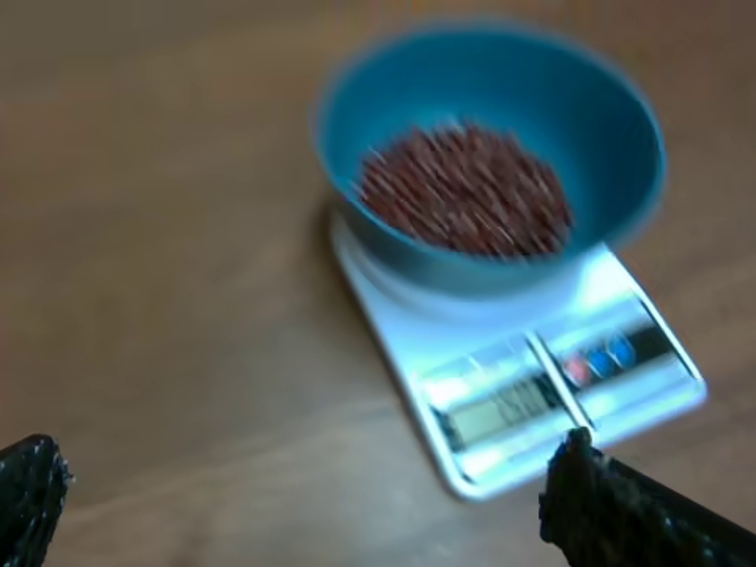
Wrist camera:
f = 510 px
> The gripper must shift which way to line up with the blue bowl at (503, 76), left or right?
Right, I think.
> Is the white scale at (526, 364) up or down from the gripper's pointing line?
It's down in the gripper's frame.
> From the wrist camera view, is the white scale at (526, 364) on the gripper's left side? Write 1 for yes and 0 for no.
0
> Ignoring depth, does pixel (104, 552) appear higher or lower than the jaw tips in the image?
In the image, pixel (104, 552) appears lower than the jaw tips.
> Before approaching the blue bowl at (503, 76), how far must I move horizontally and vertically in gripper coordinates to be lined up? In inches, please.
The gripper should go 4.5 inches right and 2.0 inches up.
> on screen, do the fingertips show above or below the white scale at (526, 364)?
The fingertips appear below the white scale at (526, 364) in the shot.
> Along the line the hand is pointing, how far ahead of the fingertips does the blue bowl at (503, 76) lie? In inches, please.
10.4 inches forward.
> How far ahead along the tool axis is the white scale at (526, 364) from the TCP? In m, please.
About 0.161 meters along the axis.
